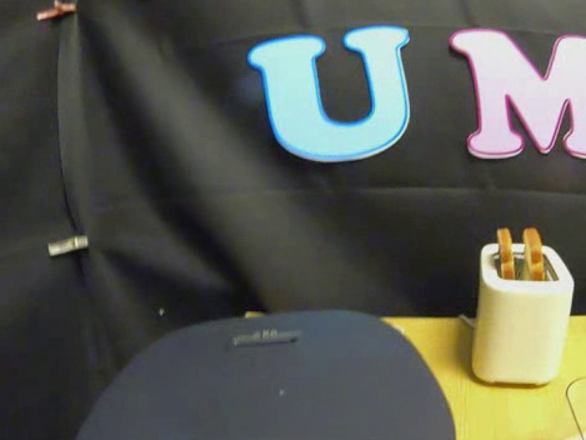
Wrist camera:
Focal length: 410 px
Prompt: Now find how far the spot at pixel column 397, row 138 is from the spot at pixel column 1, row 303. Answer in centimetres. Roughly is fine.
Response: Approx. 92 cm

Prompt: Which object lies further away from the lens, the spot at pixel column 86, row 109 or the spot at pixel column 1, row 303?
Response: The spot at pixel column 86, row 109

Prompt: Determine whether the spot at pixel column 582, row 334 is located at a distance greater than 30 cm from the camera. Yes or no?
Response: Yes

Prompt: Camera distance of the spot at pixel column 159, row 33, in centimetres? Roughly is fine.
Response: Approx. 84 cm

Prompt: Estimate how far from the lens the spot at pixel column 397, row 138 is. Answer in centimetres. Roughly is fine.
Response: Approx. 77 cm

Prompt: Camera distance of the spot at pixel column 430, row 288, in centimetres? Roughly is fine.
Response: Approx. 80 cm

